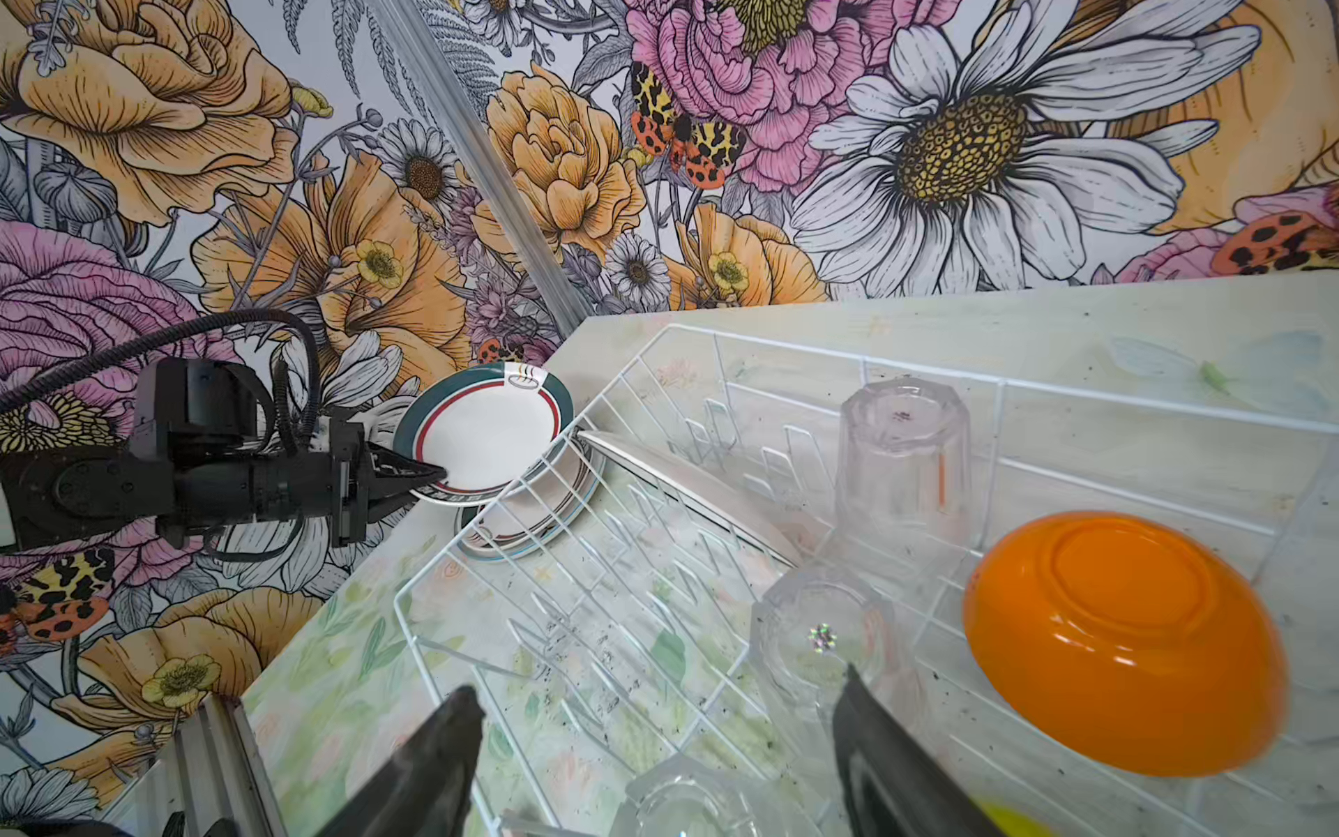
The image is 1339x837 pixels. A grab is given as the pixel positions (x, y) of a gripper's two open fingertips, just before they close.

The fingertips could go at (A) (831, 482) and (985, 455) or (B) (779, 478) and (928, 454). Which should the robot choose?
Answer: A

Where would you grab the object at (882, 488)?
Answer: [[825, 463], [988, 447]]

